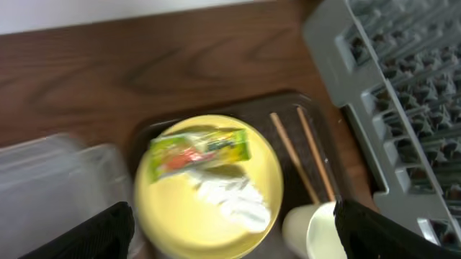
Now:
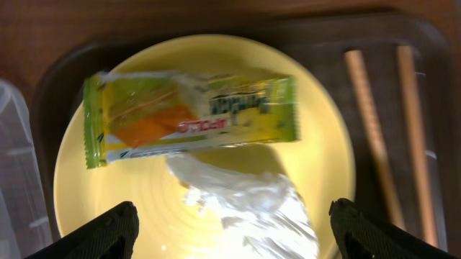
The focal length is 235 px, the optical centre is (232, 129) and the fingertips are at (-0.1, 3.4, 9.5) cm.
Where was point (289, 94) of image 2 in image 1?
[243, 137]
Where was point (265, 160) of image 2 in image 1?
[235, 169]
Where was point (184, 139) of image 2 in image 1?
[195, 164]
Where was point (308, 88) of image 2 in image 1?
[252, 133]
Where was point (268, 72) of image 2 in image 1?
[231, 128]
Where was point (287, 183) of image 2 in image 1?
[248, 179]
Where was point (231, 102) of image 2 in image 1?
[216, 144]
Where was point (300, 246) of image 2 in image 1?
[261, 213]
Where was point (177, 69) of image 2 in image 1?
[188, 132]
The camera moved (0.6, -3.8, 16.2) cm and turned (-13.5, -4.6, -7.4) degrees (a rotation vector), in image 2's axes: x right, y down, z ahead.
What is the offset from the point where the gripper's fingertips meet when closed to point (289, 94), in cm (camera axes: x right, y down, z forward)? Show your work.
In image 1: (243, 137)
Lens distortion: small
Corrected for the turn = (243, 137) rotated by (13.5, 4.6, 7.4) degrees = (265, 84)
Disparity in x = 265 - 289 = -24 px
Pixels from centre = 265 - 232 = 33 px
Depth = (focal length × move right - pixels from centre × move ahead) / disparity = (235 × 0.6 - 33 × 16.2) / (-24) = (141 - 534.6) / (-24) = -393.6 / (-24) = 16.4 cm
Right of the camera = (x - centre x) × depth / focal length = (289 - 232) × 16.4 / 235 = 4.0 cm
Down from the camera = (y - centre y) × depth / focal length = (94 - 129) × 16.4 / 235 = -2.4 cm
Offset = (right, down, depth) - fingertips = (4.0, -2.4, 16.4) - (-0.1, 3.4, 9.5) = (4.1, -5.8, 6.9) cm
Would the fingertips close on that exact spot? no
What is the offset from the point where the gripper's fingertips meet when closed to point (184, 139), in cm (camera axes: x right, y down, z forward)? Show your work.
In image 1: (195, 164)
Lens distortion: small
Corrected for the turn = (195, 164) rotated by (13.5, 4.6, 7.4) degrees = (214, 105)
Disparity in y = 105 - 139 = -34 px
Pixels from centre = 105 - 129 = -24 px
Depth = (focal length × move down - pixels from centre × move ahead) / disparity = (235 × (-3.8) - (-24) × 16.2) / (-34) = (-893 - (-388.8)) / (-34) = -504.2 / (-34) = 14.8 cm
Right of the camera = (x - centre x) × depth / focal length = (184 - 232) × 14.8 / 235 = -3.0 cm
Down from the camera = (y - centre y) × depth / focal length = (139 - 129) × 14.8 / 235 = 0.6 cm
Offset = (right, down, depth) - fingertips = (-3.0, 0.6, 14.8) - (-0.1, 3.4, 9.5) = (-2.9, -2.8, 5.3) cm
Would the fingertips close on that exact spot? no
